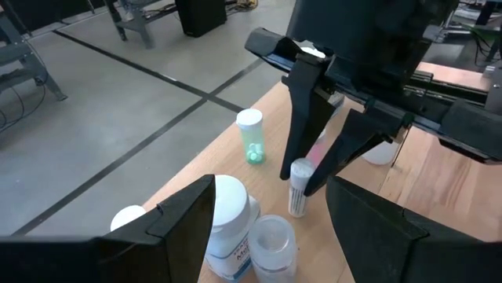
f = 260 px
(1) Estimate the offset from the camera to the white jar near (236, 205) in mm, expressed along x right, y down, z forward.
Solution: (-10, 39, 162)
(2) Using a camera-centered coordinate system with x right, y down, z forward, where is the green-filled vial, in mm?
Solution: (-3, -27, 260)
